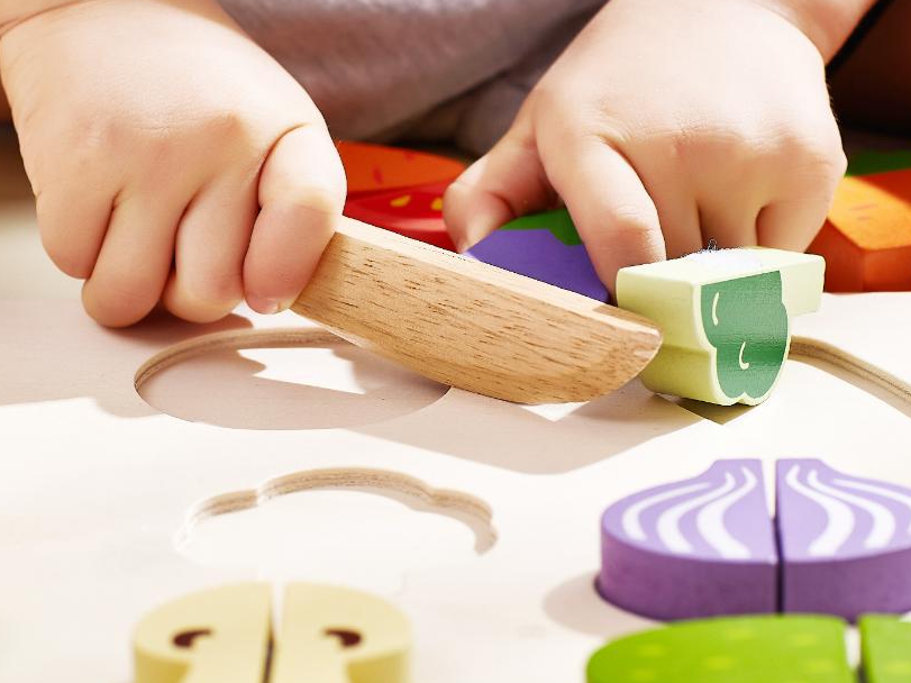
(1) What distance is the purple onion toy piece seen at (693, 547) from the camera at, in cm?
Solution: It's about 39.5 cm away.
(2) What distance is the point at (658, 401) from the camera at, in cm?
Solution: It's about 48.4 cm away.
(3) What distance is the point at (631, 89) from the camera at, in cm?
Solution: It's about 52.5 cm away.
